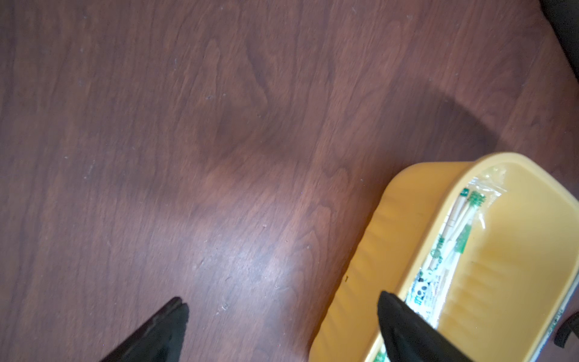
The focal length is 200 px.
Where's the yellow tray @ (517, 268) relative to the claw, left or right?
The answer is right.
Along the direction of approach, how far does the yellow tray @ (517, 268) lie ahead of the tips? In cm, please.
6.9 cm or so.
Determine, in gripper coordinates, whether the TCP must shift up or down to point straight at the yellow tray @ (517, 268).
Move down.
